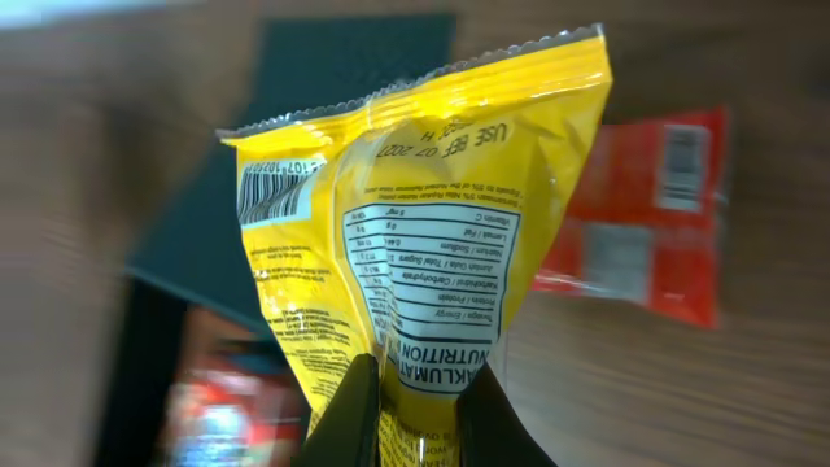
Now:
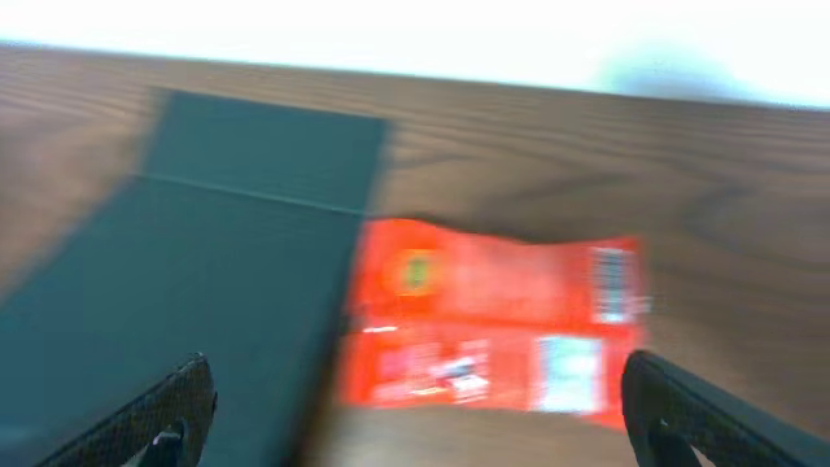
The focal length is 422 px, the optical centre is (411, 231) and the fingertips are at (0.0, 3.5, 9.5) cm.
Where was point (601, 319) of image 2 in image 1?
[666, 204]
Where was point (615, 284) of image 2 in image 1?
[687, 167]
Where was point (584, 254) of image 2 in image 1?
[658, 134]
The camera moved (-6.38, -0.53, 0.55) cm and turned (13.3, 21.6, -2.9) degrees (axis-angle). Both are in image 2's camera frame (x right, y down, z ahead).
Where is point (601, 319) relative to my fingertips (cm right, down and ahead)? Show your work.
In image 1: (666, 204)
Lens distortion: small
Without the rotation = (666, 204) rotated by (-13.3, -21.6, 2.9) degrees = (482, 309)
Disparity in x = 482 - 601 = -119 px
Pixels from centre = 482 - 411 = 71 px
Depth = (focal length × move right - pixels from centre × move ahead) / disparity = (422 × (-6.38) - 71 × 0.55) / (-119) = (-2692.36 - 39.05) / (-119) = -2731.41 / (-119) = 23.0 cm
Right of the camera = (x - centre x) × depth / focal length = (601 - 411) × 23.0 / 422 = 10.4 cm
Down from the camera = (y - centre y) × depth / focal length = (319 - 231) × 23.0 / 422 = 4.8 cm
Offset = (right, down, depth) - fingertips = (10.4, 4.8, 23.0) - (0.0, 3.5, 9.5) = (10.4, 1.3, 13.5) cm
Between the fingers? no
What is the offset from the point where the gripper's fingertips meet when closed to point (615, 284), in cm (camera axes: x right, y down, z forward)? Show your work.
In image 1: (687, 167)
Lens distortion: small
Without the rotation = (687, 167) rotated by (-13.3, -21.6, 2.9) degrees = (497, 277)
Disparity in x = 497 - 615 = -118 px
Pixels from centre = 497 - 411 = 86 px
Depth = (focal length × move right - pixels from centre × move ahead) / disparity = (422 × (-6.38) - 86 × 0.55) / (-118) = (-2692.36 - 47.3) / (-118) = -2739.66 / (-118) = 23.2 cm
Right of the camera = (x - centre x) × depth / focal length = (615 - 411) × 23.2 / 422 = 11.2 cm
Down from the camera = (y - centre y) × depth / focal length = (284 - 231) × 23.2 / 422 = 2.9 cm
Offset = (right, down, depth) - fingertips = (11.2, 2.9, 23.2) - (0.0, 3.5, 9.5) = (11.2, -0.6, 13.7) cm
Between the fingers? no
